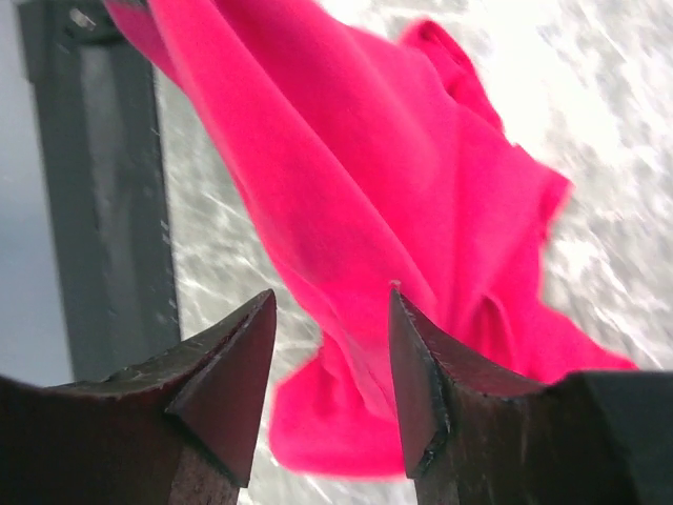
Q1. sideways move needed to align with the red fabric at 380,176? Tell me briefly.
A1. My estimate is 0.7 inches right.

Q2. if the hand moves 1 inch straight ahead, does it still fall short of the red fabric at 380,176
Yes or no?
A2. Yes.

